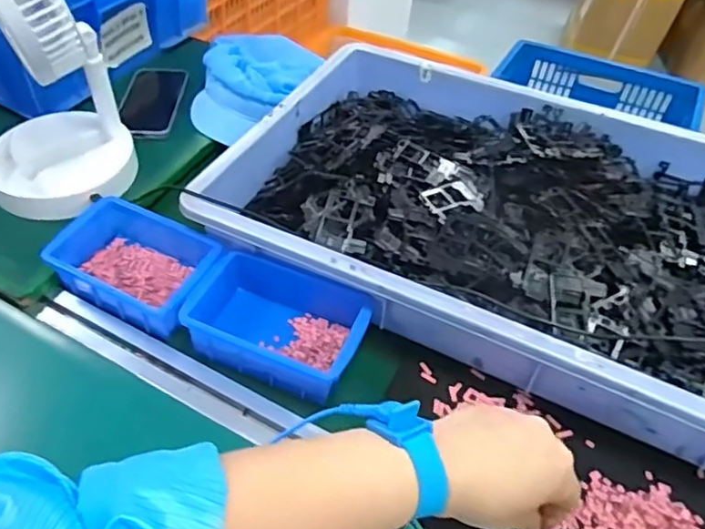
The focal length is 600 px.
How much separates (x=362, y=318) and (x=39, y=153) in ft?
1.367

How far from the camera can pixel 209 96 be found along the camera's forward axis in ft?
2.377

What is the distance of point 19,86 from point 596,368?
64.1 centimetres

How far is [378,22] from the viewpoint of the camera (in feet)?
6.394

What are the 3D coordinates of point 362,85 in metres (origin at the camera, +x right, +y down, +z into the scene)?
(0.009, -0.221, 0.742)

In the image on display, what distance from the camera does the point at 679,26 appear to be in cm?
207.0

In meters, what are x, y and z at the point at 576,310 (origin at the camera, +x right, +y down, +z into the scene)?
(0.179, 0.037, 0.512)

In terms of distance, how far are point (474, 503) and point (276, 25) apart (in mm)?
1260

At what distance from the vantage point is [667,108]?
1.566 m

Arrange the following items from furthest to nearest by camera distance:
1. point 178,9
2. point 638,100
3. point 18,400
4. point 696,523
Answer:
1. point 638,100
2. point 178,9
3. point 18,400
4. point 696,523

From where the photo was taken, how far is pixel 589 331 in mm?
504

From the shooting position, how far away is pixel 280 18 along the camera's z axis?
54.25 inches

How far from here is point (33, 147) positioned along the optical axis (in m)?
0.637

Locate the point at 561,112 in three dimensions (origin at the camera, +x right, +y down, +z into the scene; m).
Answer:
(0.224, -0.166, 0.681)

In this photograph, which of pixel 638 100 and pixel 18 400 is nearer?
pixel 18 400

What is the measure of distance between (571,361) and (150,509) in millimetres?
315

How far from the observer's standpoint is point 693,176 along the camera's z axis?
67.3 cm

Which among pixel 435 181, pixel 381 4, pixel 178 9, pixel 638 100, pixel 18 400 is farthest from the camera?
pixel 381 4

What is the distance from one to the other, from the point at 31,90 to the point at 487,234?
1.694 feet

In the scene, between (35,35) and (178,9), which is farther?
(178,9)

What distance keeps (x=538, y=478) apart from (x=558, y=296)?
189mm

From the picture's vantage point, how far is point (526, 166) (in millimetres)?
642

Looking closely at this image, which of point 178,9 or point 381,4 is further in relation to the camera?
point 381,4
